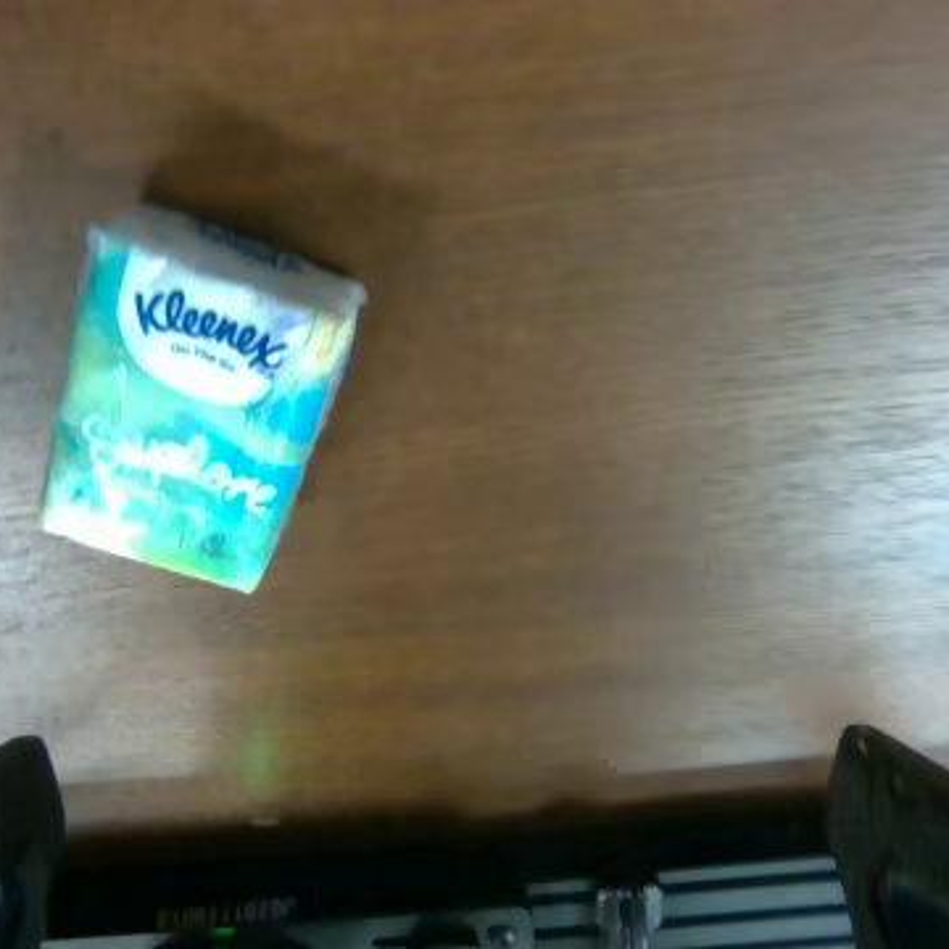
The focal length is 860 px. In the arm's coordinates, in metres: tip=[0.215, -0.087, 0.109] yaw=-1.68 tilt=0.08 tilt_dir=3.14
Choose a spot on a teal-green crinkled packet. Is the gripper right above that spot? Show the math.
Teal-green crinkled packet: pixel (217, 320)
Spot straight below the gripper: (443, 351)
Error right in the picture ≈ -0.042 m
Error up in the picture ≈ 0.022 m
Picture right, in the arm's axes = (cos(yaw), sin(yaw)) = (cos(-1.68), sin(-1.68)) = (-0.109, -0.994)
Picture up, in the arm's axes = (-sin(yaw), cos(yaw)) = (0.994, -0.109)
Move = error right * picture right + error up * picture up = -0.042 * (-0.109, -0.994) + 0.022 * (0.994, -0.109) = (0.026, 0.039) m
Target = tip + move = (0.215, -0.087) + (0.026, 0.039) = (0.241, -0.048) m
Distance to move = sqrt(0.026^2 + 0.039^2) = 0.047 m
Lined up (within 0.02 m)? 0.047 >= 0.02, so no
